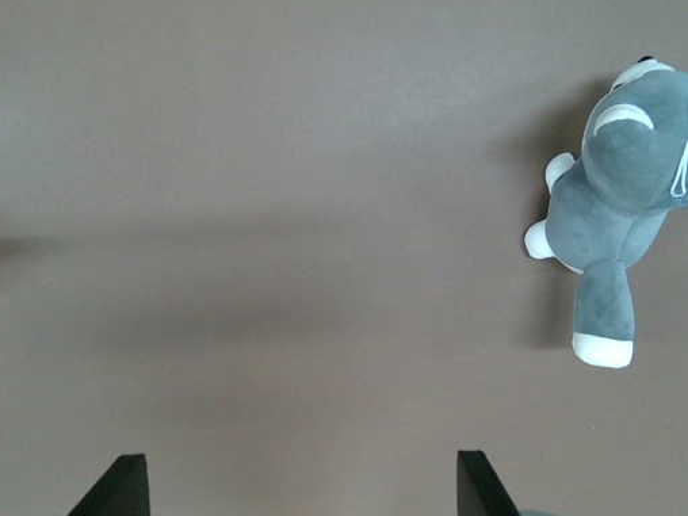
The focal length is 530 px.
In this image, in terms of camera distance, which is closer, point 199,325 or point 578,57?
point 578,57

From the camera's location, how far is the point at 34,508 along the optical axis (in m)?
0.635

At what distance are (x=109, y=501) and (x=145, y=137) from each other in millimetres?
484

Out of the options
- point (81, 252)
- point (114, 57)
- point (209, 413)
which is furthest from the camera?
point (209, 413)

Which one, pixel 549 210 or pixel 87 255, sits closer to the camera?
pixel 549 210

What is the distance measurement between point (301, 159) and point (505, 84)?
0.221 metres

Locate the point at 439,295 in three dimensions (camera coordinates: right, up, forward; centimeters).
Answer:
(10.5, -4.2, 58.0)

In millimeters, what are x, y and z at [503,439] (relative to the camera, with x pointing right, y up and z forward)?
(189, -216, 617)

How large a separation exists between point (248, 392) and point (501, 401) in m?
0.295

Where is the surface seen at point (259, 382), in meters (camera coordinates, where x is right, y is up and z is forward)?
(-0.098, -0.144, 0.601)

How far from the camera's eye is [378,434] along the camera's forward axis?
61.6cm

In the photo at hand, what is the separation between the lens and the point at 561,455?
0.622m

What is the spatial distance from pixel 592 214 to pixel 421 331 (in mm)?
215

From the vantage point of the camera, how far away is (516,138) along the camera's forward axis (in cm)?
54.5

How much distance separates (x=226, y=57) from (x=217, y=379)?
351mm

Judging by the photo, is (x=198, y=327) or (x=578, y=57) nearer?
(x=578, y=57)

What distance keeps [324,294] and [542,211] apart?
0.250 meters

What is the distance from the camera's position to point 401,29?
52.2 centimetres

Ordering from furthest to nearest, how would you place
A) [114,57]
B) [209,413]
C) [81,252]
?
[209,413] > [81,252] > [114,57]

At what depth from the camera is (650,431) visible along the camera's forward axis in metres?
0.616

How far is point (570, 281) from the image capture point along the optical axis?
576 millimetres

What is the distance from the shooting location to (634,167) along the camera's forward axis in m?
0.413

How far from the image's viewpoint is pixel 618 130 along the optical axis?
399 mm
